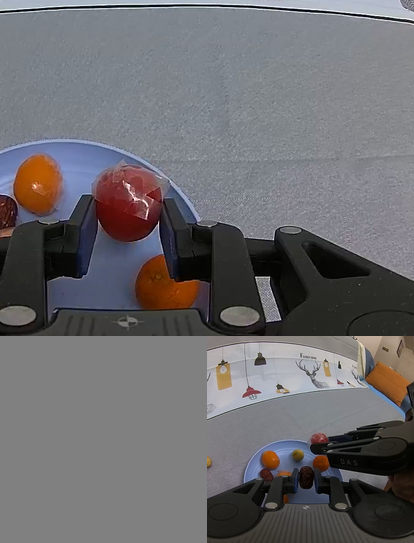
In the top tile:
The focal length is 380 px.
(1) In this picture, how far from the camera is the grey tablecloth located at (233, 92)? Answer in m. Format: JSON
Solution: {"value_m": 0.331}
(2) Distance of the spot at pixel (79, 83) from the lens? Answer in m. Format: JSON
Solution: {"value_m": 0.322}
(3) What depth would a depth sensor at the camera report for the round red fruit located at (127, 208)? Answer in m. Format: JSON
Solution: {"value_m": 0.140}
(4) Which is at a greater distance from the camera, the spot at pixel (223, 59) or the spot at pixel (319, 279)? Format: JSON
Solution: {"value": "spot at pixel (223, 59)"}
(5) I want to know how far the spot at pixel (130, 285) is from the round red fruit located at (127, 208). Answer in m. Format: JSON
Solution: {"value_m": 0.103}
